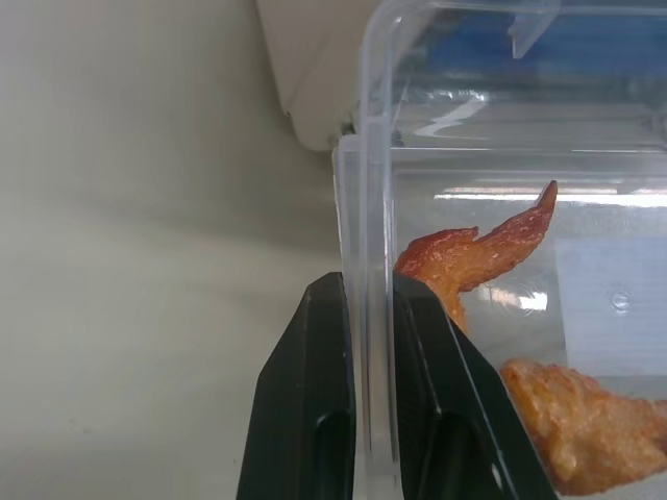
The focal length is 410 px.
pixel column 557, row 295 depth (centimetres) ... 12.7
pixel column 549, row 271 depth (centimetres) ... 12.9
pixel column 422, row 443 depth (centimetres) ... 6.1
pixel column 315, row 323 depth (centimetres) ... 7.3
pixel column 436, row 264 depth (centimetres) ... 10.8
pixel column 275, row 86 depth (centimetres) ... 17.4
